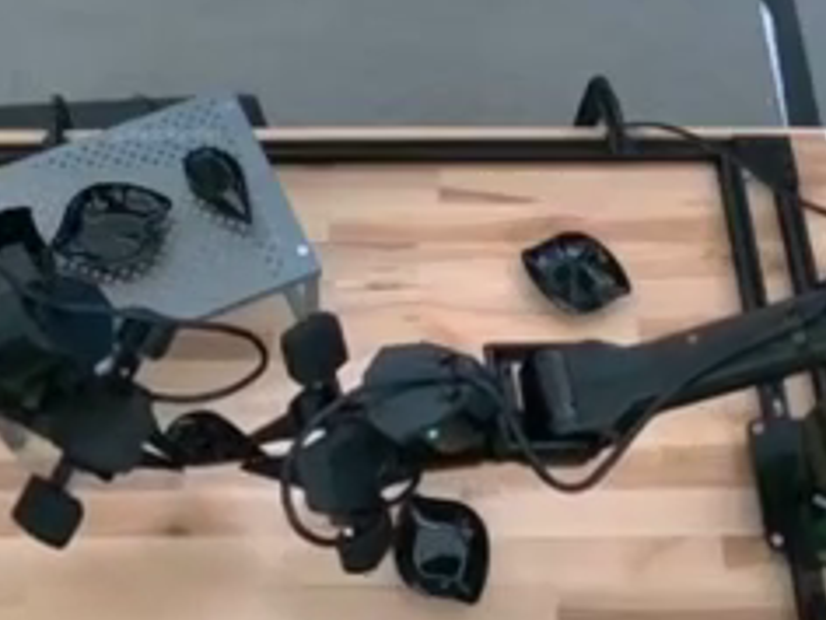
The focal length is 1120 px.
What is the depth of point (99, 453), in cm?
74.8
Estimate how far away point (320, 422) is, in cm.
79.6
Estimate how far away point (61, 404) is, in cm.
77.9
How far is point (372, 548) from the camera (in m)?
0.810
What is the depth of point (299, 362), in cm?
78.1
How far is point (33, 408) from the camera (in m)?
0.770
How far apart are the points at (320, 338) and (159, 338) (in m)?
0.120
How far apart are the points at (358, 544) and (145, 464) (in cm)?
17.3
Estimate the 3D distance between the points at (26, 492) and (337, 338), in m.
0.256
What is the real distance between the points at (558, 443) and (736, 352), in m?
0.124
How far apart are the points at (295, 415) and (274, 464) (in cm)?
6.4
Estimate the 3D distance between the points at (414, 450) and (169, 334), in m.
0.197
